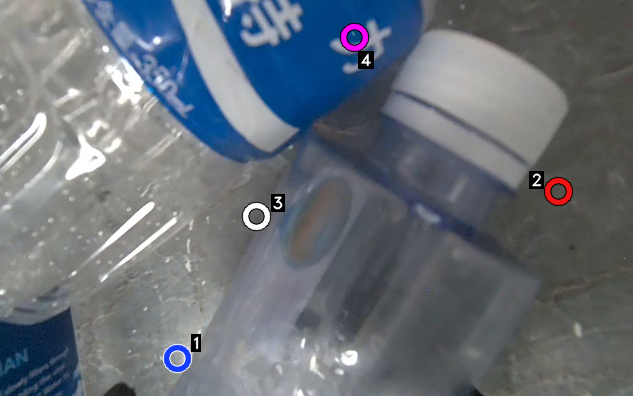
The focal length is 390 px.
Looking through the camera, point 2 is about eleven centimetres away.
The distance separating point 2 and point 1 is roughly thirteen centimetres.
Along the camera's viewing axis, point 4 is seven centimetres out.
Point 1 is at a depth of fourteen centimetres.
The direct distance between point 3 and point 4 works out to seven centimetres.
